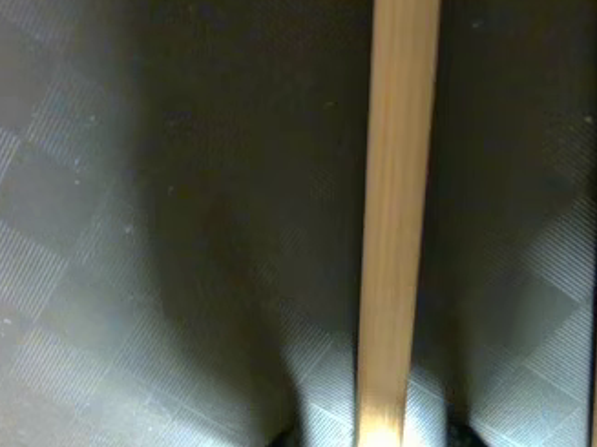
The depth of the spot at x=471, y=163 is 78 millimetres.
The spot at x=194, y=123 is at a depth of 80 millimetres.
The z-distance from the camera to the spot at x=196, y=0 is 75 millimetres.
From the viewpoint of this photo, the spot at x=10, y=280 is 92 millimetres away.
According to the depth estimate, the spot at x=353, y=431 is 94 millimetres from the camera.
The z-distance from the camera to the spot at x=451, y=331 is 86 millimetres.
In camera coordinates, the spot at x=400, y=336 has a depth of 85 millimetres.
